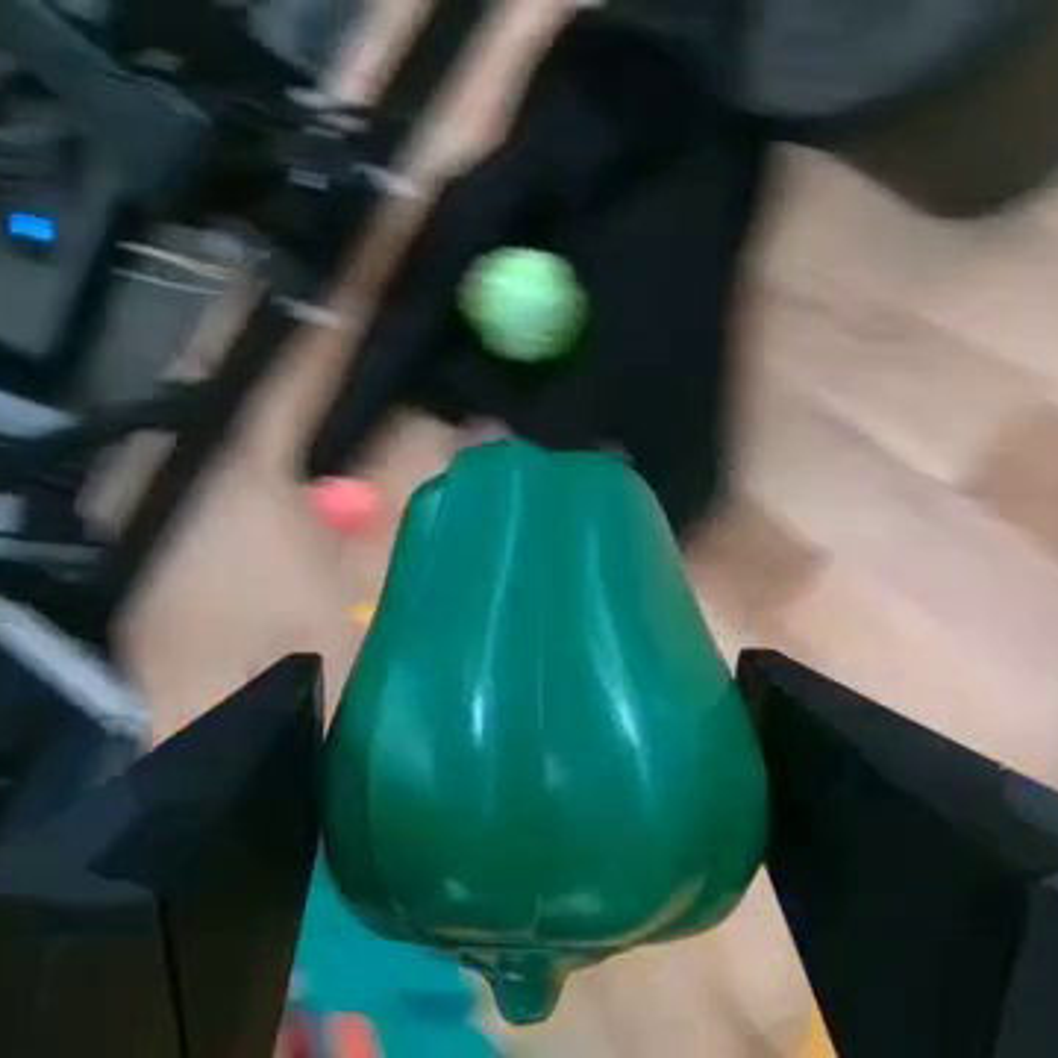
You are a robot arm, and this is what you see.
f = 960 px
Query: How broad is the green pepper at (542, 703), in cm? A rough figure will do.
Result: 4
